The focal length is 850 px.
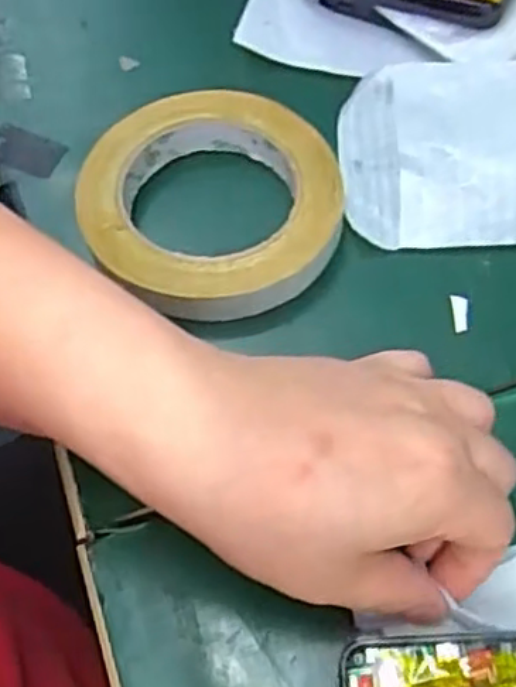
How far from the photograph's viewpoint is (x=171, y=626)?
0.303m

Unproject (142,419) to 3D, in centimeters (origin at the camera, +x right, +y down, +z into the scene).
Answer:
(-3.3, 2.2, 24.5)

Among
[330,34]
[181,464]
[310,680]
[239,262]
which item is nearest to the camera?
[181,464]

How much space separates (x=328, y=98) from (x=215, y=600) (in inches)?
9.82

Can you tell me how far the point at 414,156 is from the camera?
0.376 metres

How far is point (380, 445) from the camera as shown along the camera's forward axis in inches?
9.79

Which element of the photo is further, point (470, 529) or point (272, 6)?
point (272, 6)

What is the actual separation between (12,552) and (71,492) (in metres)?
0.167

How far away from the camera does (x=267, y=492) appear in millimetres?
239

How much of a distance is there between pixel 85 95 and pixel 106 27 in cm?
4.7

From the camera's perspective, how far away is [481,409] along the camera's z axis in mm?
296

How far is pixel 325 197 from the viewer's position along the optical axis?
37.4cm

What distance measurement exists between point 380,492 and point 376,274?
15.0 centimetres

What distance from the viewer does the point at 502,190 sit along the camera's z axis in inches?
14.37

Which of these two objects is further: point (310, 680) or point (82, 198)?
point (82, 198)

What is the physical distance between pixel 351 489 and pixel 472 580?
0.078 m

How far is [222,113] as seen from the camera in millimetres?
401

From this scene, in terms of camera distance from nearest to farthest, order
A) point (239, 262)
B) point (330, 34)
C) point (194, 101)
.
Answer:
point (239, 262), point (194, 101), point (330, 34)

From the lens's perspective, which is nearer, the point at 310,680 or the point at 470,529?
the point at 470,529

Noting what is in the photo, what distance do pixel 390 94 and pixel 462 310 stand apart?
0.385ft

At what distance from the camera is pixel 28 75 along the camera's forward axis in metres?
0.450

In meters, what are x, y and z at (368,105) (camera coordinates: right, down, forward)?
(0.053, -0.113, 0.409)

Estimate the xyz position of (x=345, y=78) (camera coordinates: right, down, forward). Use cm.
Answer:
(4.4, -13.2, 43.0)
